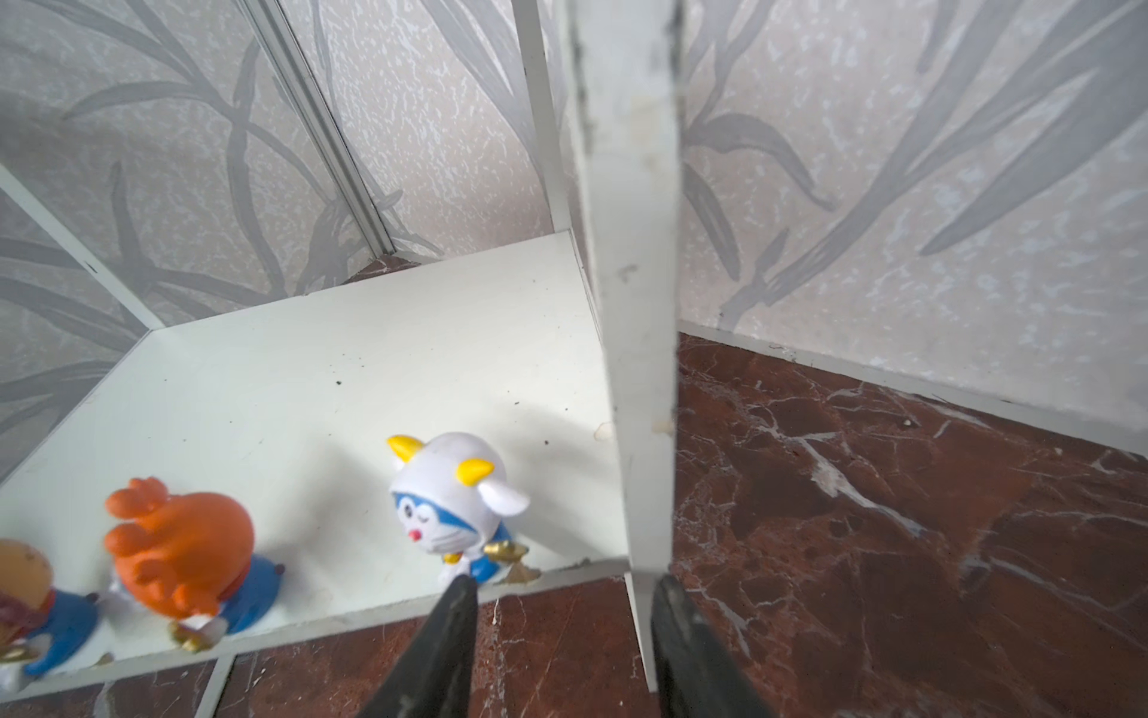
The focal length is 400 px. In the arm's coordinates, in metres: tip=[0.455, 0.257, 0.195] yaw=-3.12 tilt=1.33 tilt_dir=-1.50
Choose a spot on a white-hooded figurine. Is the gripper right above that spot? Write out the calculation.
White-hooded figurine: at (452, 492)
Spot straight below the gripper: (568, 624)
Offset right in the image ≈ -0.021 m
Offset up in the image ≈ 0.014 m
Image right, in the arm's axes = (cos(yaw), sin(yaw)) = (cos(-3.12), sin(-3.12)) = (-1.000, -0.022)
Image up, in the arm's axes = (-sin(yaw), cos(yaw)) = (0.022, -1.000)
Move = offset right * image right + offset up * image up = -0.021 * (-1.000, -0.022) + 0.014 * (0.022, -1.000) = (0.021, -0.014) m
Target = tip + move = (0.455, 0.257) + (0.021, -0.014) = (0.476, 0.243) m
Length of the move = sqrt(0.021^2 + (-0.014)^2) = 0.025 m
Lined up (within 0.02 m)? 0.025 >= 0.02, so no
